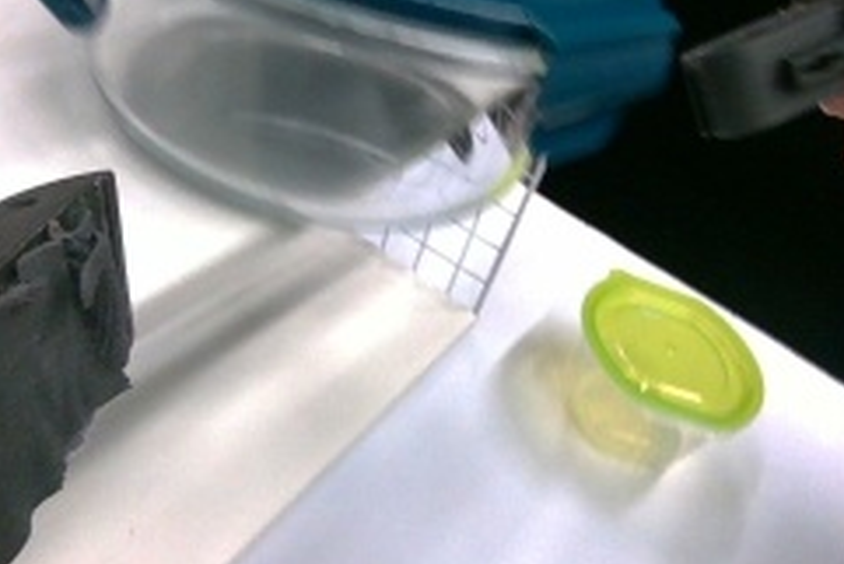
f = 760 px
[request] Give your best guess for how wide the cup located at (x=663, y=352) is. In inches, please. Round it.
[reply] Approx. 4 in
